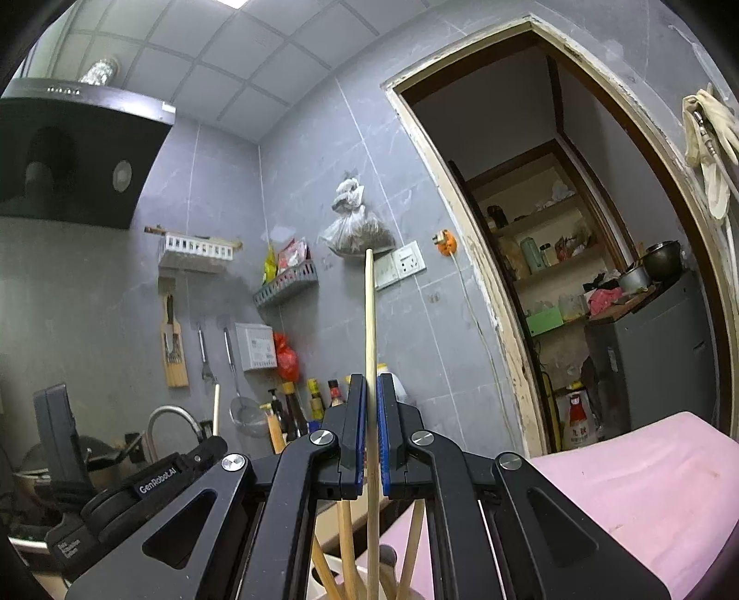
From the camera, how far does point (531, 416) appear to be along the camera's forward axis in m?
0.58

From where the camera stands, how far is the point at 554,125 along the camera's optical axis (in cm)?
136.1

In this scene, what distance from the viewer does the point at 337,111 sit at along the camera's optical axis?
99.6cm

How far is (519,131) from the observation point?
1.51m

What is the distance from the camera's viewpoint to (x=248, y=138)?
50.31 inches

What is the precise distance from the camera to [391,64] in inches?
33.48

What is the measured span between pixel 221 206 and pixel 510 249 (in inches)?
70.33

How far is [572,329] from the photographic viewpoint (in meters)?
1.51

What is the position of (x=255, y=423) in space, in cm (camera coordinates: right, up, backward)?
(-35.9, -37.1, -81.3)

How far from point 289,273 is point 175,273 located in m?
0.40

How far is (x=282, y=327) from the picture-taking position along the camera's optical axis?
1088 millimetres

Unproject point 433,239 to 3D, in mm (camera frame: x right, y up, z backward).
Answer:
(182, 190, -753)

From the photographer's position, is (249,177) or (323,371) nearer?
(323,371)

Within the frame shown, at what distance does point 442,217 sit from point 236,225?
83.0 cm

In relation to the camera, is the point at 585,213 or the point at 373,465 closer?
the point at 373,465

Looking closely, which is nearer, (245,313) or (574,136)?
(245,313)

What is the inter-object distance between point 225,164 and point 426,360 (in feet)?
4.04

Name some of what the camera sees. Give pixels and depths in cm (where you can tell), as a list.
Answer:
- open doorway (578, 277): 152.1 cm
- pink board (624, 499)
- upright wooden chopstick (370, 314)
- range hood (69, 153)
